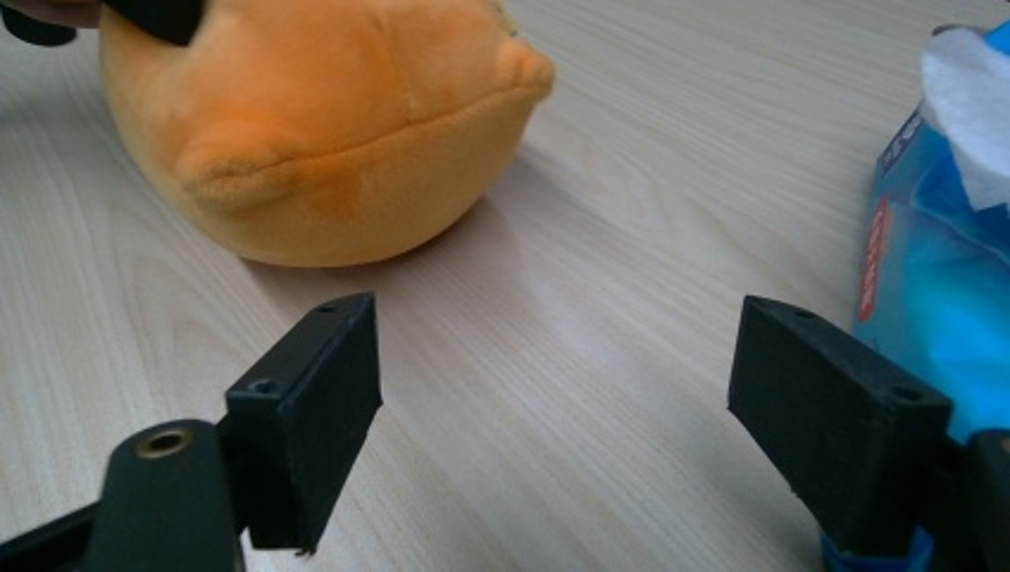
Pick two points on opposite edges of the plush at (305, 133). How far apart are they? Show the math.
Physical size ≈ 12.3 cm
Edges: (122, 133), (520, 133)
Size in the image = 520 - 122 = 398 px
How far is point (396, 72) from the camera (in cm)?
14.2
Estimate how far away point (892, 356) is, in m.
0.122
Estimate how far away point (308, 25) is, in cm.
13.6
